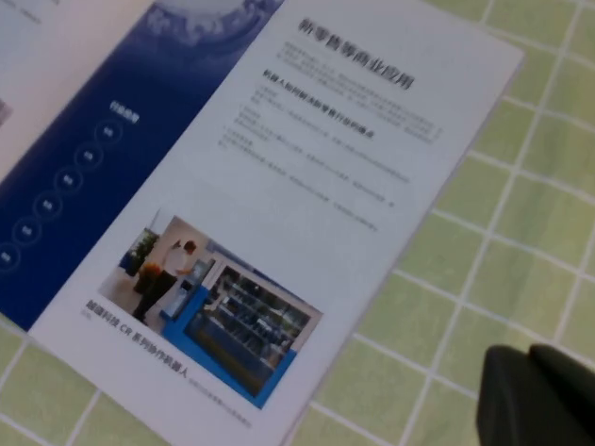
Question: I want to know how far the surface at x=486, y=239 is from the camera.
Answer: Roughly 30.8 cm.

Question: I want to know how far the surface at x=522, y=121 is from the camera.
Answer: Roughly 33.2 cm.

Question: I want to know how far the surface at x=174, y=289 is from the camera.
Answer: Roughly 30.3 cm.

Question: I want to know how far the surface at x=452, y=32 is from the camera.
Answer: Roughly 35.3 cm.

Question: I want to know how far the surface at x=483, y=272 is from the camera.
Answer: Roughly 30.2 cm.

